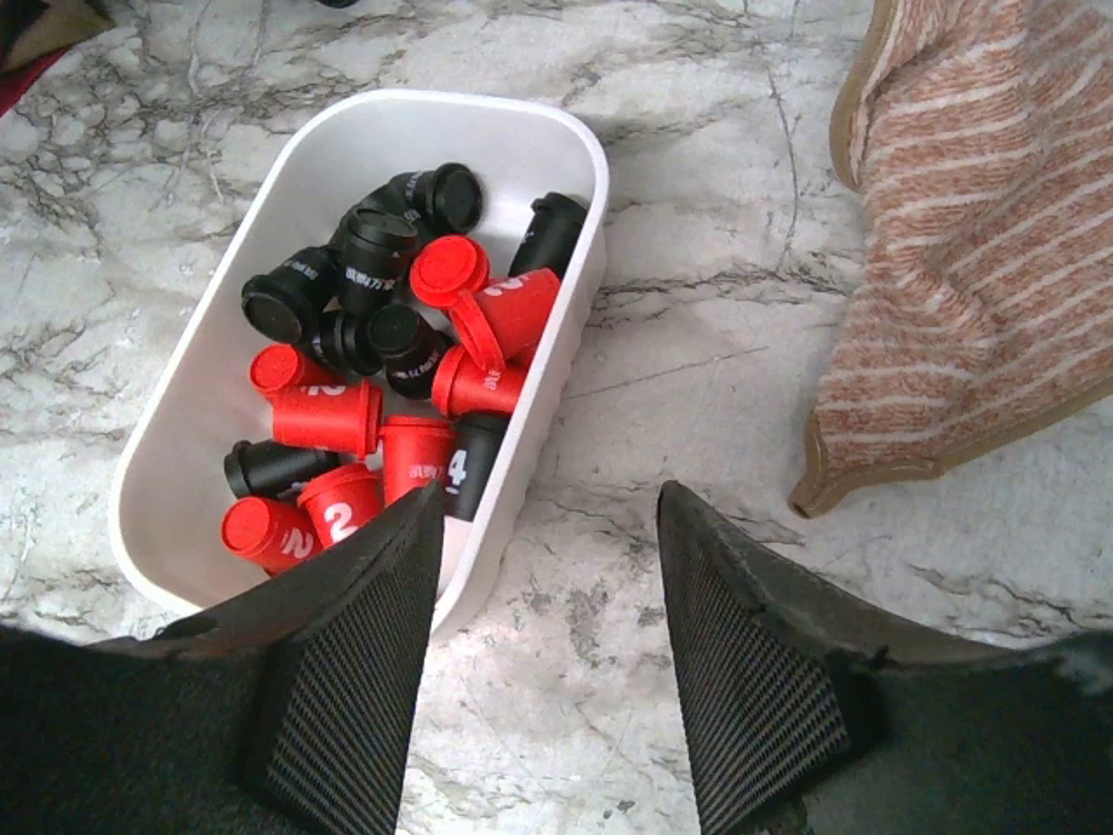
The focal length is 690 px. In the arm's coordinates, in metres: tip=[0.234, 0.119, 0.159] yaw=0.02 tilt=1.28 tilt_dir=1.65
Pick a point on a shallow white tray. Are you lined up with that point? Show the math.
Shallow white tray: at (527, 152)
Where the gripper would land if lowered straight down: (627, 601)
Error right in the image ≈ -0.032 m
Error up in the image ≈ 0.199 m
Image right, in the arm's axes = (cos(yaw), sin(yaw)) = (cos(0.02), sin(0.02)) = (1.000, 0.020)
Image up, in the arm's axes = (-sin(yaw), cos(yaw)) = (-0.020, 1.000)
Move = error right * image right + error up * image up = -0.032 * (1.000, 0.020) + 0.199 * (-0.020, 1.000) = (-0.036, 0.198) m
Target = tip + move = (0.234, 0.119) + (-0.036, 0.198) = (0.198, 0.317) m
Length of the move = sqrt((-0.036)^2 + 0.198^2) = 0.201 m
Lined up (within 0.02 m)? 0.201 >= 0.02, so no
